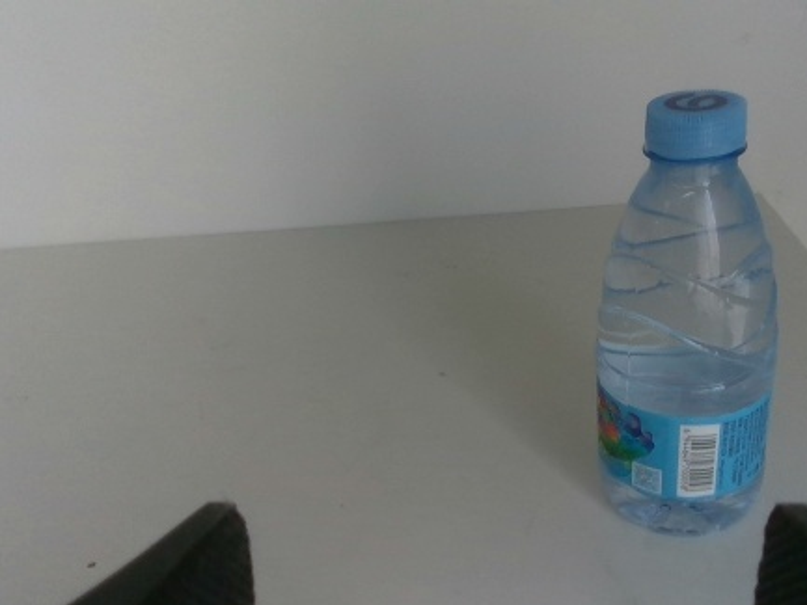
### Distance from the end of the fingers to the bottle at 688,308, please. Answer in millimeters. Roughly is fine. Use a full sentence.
The distance separating the bottle at 688,308 from the fingertips is 194 millimeters.

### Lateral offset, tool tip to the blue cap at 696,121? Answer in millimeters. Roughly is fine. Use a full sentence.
The sideways correction needed to align the end effector with the blue cap at 696,121 is 66 millimeters to the right.

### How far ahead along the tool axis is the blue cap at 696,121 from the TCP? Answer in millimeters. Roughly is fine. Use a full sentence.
The approach-axis offset between the TCP and the blue cap at 696,121 is 170 millimeters.

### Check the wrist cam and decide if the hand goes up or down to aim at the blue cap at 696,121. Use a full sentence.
To be aimed dead at the blue cap at 696,121, I should move in my camera view up.

